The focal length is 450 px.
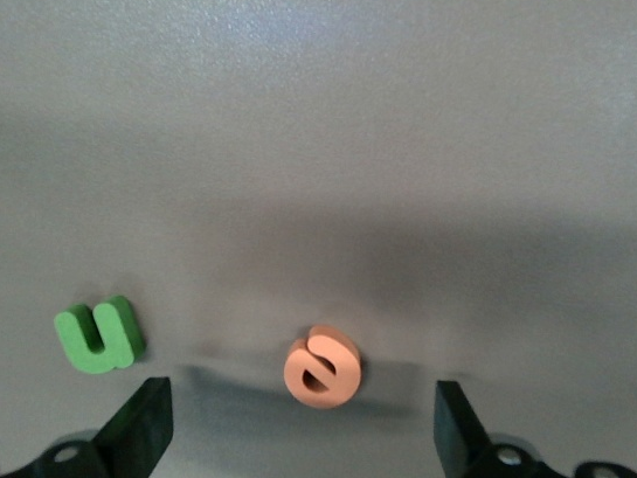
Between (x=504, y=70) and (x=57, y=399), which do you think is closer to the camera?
(x=504, y=70)

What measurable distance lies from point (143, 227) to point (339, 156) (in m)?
0.07

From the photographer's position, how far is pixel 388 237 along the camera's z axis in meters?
0.14

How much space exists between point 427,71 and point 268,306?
0.09 metres

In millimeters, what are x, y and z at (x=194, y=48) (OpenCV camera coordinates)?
(-37, -58, 137)

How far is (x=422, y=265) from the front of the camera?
0.15m

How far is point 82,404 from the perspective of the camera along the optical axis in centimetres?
17.1

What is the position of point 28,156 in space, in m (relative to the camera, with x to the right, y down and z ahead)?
(-0.094, -0.027, 0.150)

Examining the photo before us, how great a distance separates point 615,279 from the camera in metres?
0.14

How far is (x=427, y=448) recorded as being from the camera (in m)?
0.16

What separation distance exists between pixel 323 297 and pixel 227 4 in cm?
9.6

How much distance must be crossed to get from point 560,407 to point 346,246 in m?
0.09

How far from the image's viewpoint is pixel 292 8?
131 mm

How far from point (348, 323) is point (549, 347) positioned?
0.223 ft

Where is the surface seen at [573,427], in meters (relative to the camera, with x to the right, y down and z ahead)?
(0.089, 0.066, 0.155)

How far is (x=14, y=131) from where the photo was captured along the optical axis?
0.15m

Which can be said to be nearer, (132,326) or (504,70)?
(504,70)

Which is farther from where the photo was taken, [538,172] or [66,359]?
[66,359]

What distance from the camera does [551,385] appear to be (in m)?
0.15

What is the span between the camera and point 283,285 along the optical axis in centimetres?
15.2

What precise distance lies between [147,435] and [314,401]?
52 millimetres
